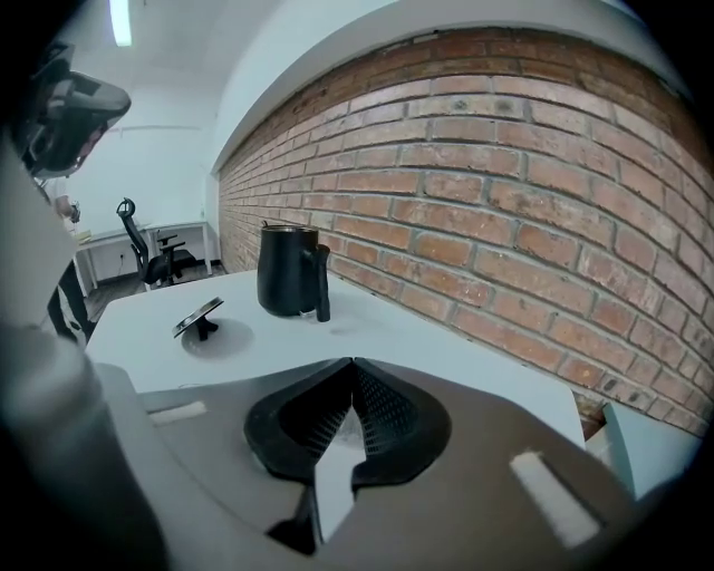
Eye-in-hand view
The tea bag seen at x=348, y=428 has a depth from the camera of 14.4 cm.
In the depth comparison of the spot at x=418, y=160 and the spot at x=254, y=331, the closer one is the spot at x=254, y=331.
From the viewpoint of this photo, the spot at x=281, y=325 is 26.8 cm away.
